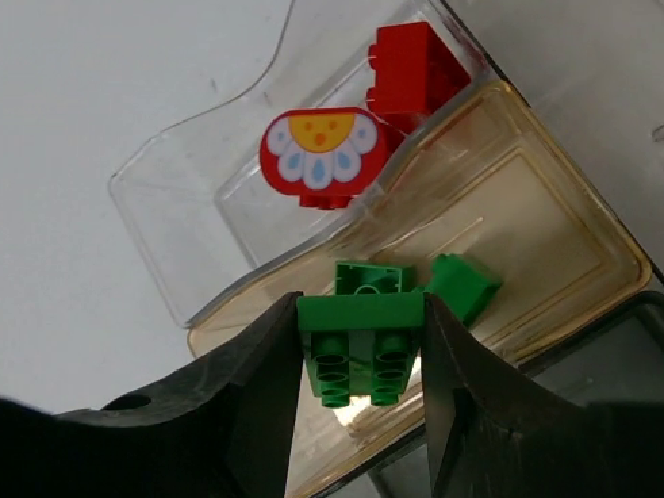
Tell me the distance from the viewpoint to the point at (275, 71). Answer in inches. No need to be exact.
11 in
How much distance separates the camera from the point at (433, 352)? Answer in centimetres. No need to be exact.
11 cm
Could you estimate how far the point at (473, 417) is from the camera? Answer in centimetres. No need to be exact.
7 cm
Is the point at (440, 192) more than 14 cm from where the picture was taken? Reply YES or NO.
YES
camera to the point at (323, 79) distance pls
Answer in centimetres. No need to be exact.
27 cm
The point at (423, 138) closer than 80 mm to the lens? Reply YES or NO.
NO
